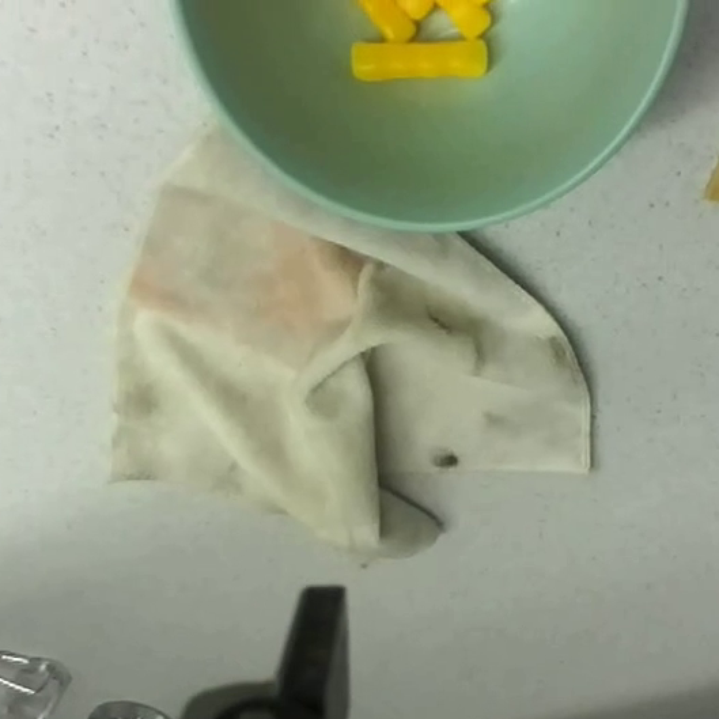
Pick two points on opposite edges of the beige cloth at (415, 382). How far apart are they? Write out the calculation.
Physical span ≈ 25.9 cm
Opposite edges: (128, 293), (589, 436)
Span in the image = √((589 − 128)² + (436 − 293)²) = 483 px
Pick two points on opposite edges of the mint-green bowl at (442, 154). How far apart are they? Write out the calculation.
Physical span ≈ 14.9 cm
Opposite edges: (220, 115), (642, 115)
Span in the image = 642 − 220 = 422 px
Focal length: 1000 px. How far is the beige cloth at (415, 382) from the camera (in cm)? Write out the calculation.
Distance = focal length × physical span / span in the image = 1000 × 25.9 / 483 = 53.6 cm
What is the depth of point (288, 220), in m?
0.46
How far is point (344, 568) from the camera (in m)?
0.66
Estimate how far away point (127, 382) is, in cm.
56.6
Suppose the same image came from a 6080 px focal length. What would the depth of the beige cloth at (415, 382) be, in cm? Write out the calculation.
Distance = focal length × physical span / span in the image = 6080 × 25.9 / 483 = 326.0 cm
